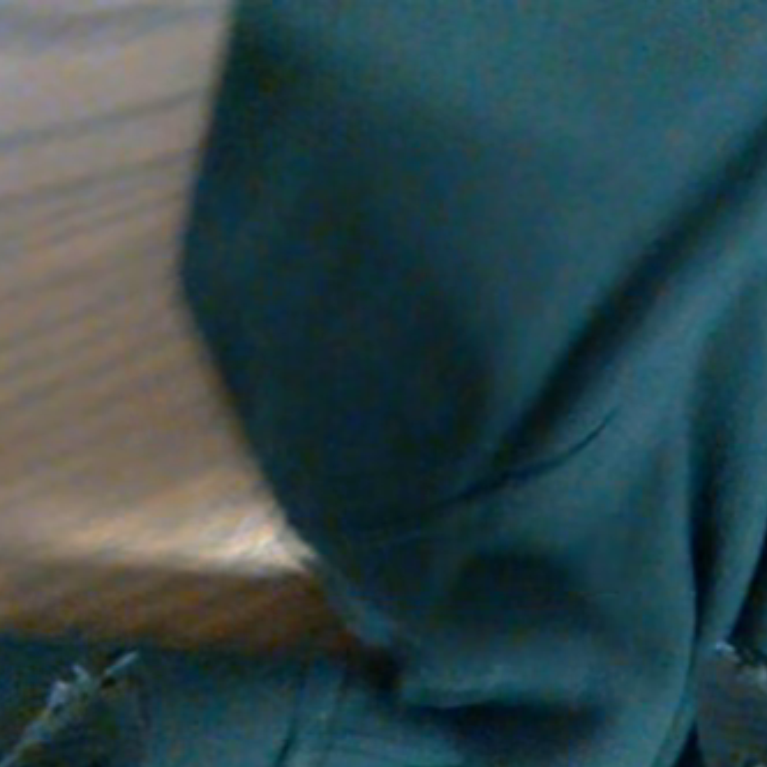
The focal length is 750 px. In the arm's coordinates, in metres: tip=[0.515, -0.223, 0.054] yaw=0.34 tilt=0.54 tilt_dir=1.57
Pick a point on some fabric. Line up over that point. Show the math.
Fabric: pixel (675, 287)
Spot straight below the gripper: (365, 599)
Error right in the image ≈ 0.064 m
Error up in the image ≈ 0.064 m
Image right, in the arm's axes = (cos(yaw), sin(yaw)) = (cos(0.34), sin(0.34)) = (0.943, 0.333)
Image up, in the arm's axes = (-sin(yaw), cos(yaw)) = (-0.333, 0.943)
Move = error right × image right + error up × image up = 0.064 × (0.943, 0.333) + 0.064 × (-0.333, 0.943) = (0.039, 0.082) m
Goal = tip + move = (0.515, -0.223) + (0.039, 0.082) = (0.554, -0.141) m
Distance to move = √(0.039² + 0.082²) = 0.091 m
Lined up before the move (within 0.02 m)? 0.091 ≥ 0.02, so no
